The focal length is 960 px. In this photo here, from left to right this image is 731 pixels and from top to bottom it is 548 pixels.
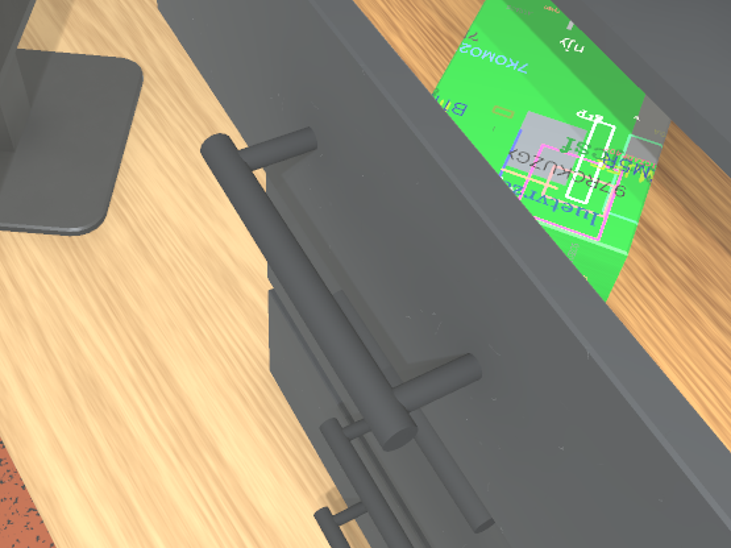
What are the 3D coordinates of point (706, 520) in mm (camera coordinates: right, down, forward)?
(70, 50, 194)

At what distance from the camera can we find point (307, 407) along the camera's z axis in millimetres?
666

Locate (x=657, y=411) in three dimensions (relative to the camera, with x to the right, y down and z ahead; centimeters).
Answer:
(6.2, 2.9, 20.2)

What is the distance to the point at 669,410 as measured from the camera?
7.97 inches

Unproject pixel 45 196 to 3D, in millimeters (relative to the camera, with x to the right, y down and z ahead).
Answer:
(-272, -66, 817)

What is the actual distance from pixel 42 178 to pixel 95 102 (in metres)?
0.102

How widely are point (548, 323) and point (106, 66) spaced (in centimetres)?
78.5

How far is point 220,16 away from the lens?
356 mm

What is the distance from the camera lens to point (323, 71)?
288 mm

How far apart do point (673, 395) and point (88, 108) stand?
772 mm

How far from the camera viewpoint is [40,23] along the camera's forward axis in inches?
38.04

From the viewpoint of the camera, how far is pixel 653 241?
1.208ft

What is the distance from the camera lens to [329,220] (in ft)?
1.084

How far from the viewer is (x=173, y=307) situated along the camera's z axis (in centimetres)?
77.0

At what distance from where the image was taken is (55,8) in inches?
38.63
